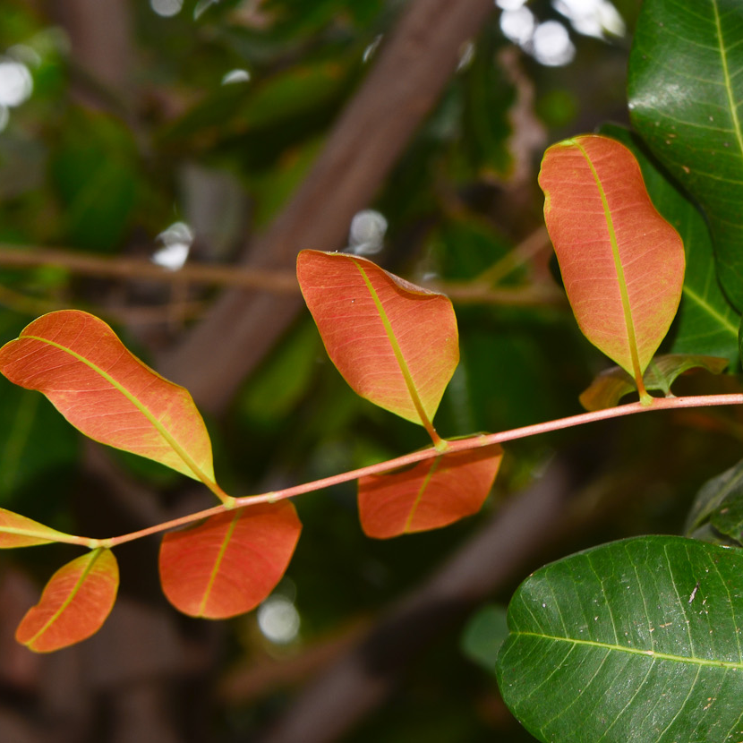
### Please identify which of pixel (632, 565) and pixel (740, 272) is nearest the camera.
Pixel (632, 565) is the nearer one.

### Camera-to-thin twig at pixel (434, 452) range?
About 168mm.

### Camera-to-pixel (604, 236) range?
About 162mm.

### I'd like the distance from the camera to pixel (653, 245).
Estimated at 163mm.

